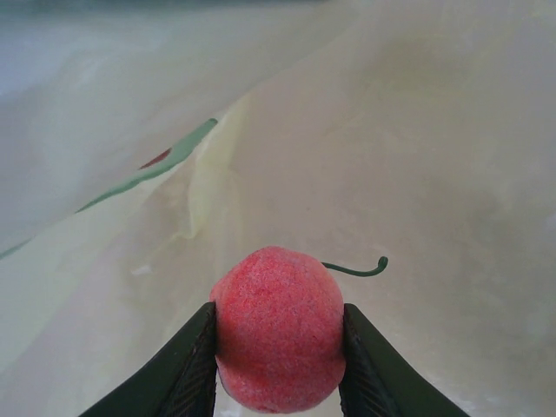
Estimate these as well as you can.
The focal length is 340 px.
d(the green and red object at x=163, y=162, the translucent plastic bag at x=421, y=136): 8.0 inches.
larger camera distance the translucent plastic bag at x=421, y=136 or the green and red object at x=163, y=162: The green and red object.
